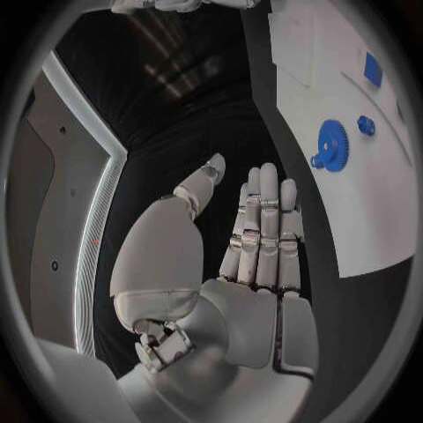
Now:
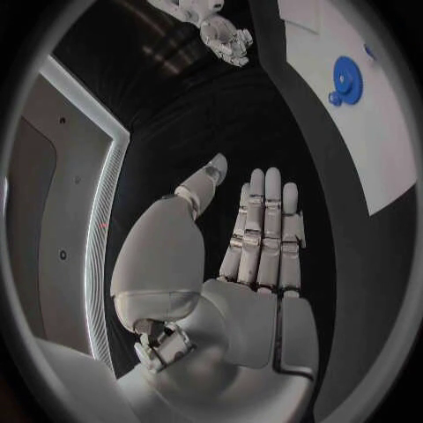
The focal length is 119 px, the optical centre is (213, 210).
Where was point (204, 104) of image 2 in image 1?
[201, 133]
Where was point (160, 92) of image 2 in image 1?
[160, 114]
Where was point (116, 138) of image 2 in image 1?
[114, 155]
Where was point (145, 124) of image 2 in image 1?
[143, 144]
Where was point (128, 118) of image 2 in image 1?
[127, 135]
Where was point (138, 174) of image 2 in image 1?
[133, 196]
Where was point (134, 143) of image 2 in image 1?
[131, 162]
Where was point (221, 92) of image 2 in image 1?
[219, 122]
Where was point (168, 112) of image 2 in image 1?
[166, 136]
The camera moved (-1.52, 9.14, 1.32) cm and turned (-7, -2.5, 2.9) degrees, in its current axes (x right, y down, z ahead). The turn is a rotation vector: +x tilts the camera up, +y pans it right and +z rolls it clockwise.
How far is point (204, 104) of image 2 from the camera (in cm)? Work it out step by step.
Match in image 1: (201, 133)
Lens distortion: too large to triangulate
Estimated depth ≈ 86.6 cm
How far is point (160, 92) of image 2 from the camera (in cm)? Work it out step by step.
Match in image 1: (160, 114)
Lens distortion: too large to triangulate
Estimated depth ≈ 99.7 cm
